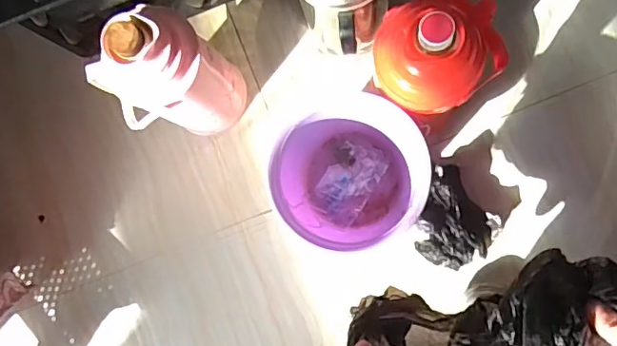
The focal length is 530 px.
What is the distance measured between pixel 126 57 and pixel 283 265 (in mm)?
522

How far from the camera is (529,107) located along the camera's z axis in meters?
1.021

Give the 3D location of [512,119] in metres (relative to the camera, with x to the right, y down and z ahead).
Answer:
(0.390, -0.103, 1.021)

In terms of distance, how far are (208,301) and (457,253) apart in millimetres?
491

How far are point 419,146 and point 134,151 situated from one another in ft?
1.976

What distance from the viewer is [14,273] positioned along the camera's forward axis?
3.609ft

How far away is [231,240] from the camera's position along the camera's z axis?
107.1cm

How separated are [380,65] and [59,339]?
2.824ft

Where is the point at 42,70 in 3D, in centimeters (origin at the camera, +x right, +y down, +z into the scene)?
(-53.5, -20.6, 107.3)

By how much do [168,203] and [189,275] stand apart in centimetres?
15.3

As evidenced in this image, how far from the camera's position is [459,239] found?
3.099 feet

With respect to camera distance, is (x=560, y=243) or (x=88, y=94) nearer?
(x=560, y=243)

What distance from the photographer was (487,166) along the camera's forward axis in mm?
1020

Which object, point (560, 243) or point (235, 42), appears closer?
point (560, 243)

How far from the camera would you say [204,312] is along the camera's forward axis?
3.493ft

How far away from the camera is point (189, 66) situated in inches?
30.60

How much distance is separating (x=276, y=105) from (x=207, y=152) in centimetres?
17.2

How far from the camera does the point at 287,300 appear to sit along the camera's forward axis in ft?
3.458

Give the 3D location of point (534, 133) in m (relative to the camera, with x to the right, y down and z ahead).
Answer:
(0.430, -0.075, 1.016)

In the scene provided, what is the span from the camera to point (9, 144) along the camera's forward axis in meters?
1.099
